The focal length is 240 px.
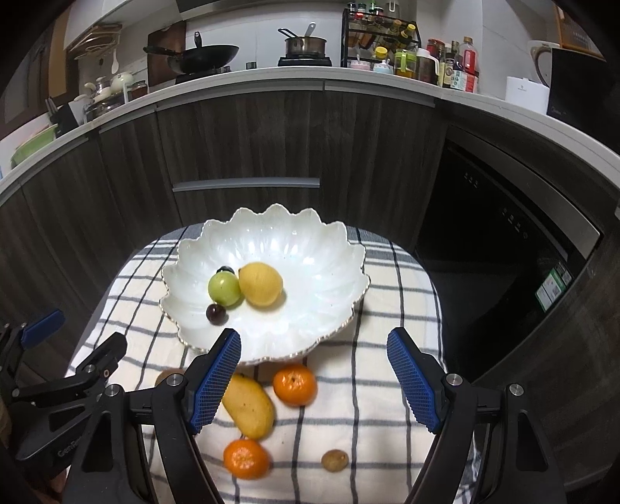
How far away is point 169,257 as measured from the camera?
41.4 centimetres

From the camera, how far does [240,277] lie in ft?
1.044

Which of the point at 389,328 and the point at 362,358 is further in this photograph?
the point at 389,328

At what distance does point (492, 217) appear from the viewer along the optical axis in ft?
1.408

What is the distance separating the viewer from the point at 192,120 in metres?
0.627

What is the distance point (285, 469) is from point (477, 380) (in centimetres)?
51.5

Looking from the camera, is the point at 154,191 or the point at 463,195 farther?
the point at 154,191

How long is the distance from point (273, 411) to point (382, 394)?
128mm

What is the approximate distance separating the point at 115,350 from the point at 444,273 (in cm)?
79.9

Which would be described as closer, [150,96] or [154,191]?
[150,96]

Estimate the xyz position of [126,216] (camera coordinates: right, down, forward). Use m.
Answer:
(-0.916, -0.251, 0.884)

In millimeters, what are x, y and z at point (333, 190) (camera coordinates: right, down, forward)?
(69, -273, 818)

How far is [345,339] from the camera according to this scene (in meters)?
0.305

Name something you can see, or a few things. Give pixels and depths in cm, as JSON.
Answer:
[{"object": "small brownish fruit", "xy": [334, 460], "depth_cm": 17.6}, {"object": "yellow mango", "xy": [250, 406], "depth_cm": 20.8}]

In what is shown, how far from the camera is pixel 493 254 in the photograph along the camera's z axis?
0.436 meters

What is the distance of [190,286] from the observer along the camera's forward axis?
326 millimetres

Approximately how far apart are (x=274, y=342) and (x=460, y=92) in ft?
2.403

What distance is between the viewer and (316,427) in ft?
0.724
